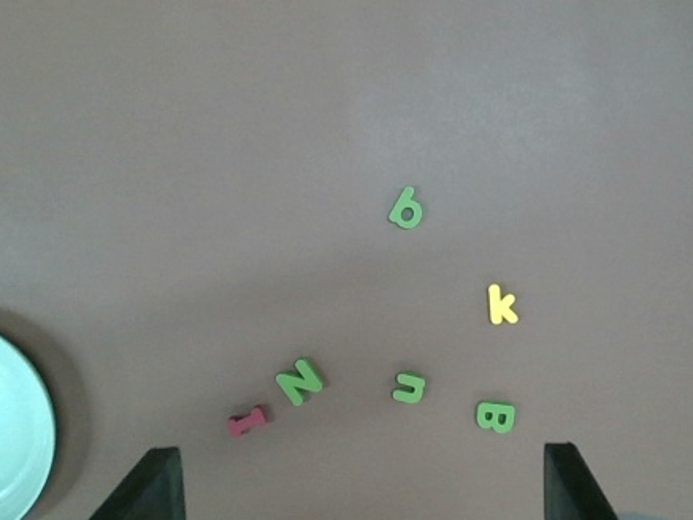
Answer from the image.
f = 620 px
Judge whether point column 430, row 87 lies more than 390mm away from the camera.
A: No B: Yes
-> B
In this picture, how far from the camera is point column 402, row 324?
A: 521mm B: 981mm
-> A
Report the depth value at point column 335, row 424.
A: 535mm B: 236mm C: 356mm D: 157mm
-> A
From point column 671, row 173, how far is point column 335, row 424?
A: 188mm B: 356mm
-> B
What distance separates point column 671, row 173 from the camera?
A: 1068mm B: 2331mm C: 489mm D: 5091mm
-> C
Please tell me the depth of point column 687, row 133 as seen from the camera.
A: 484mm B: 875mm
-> A
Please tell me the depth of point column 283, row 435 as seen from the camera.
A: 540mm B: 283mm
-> A
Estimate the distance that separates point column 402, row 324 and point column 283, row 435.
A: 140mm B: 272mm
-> A
